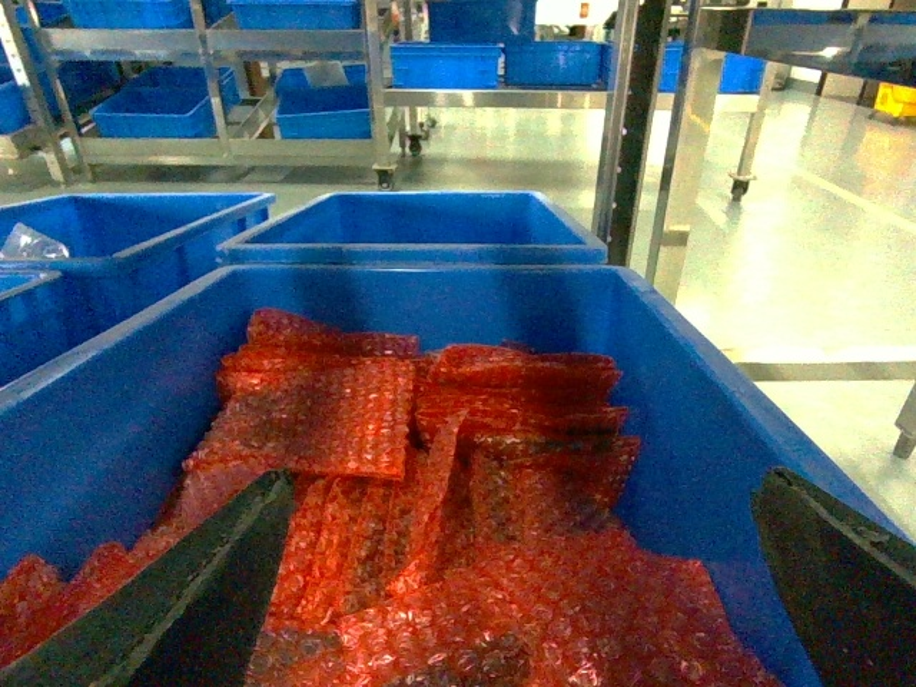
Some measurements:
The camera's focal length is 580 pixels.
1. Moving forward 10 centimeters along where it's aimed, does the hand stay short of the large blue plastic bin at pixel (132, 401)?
yes
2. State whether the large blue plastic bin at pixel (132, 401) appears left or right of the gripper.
Left, judging by the image.
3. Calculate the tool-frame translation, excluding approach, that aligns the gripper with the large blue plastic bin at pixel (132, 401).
Shift 20.7 centimeters to the left and 11.9 centimeters down.
